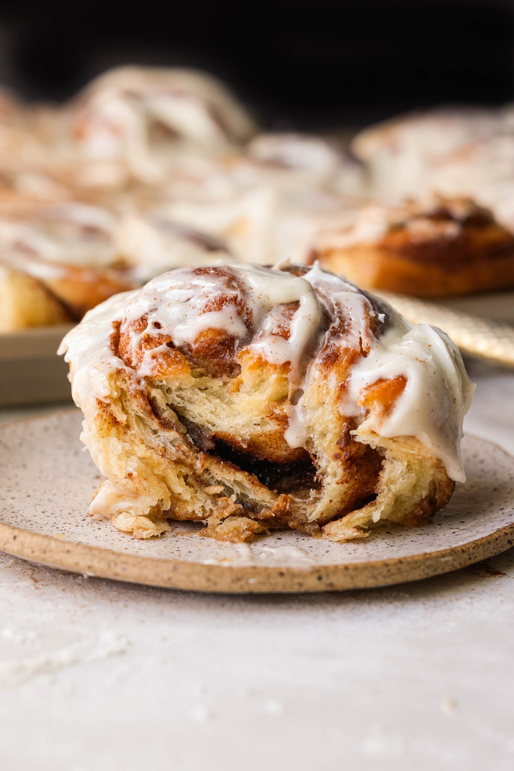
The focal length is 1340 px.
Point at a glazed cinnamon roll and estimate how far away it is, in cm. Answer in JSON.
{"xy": [267, 406], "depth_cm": 31.3}
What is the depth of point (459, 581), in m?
0.30
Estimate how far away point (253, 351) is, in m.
0.31
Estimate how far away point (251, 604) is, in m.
0.29
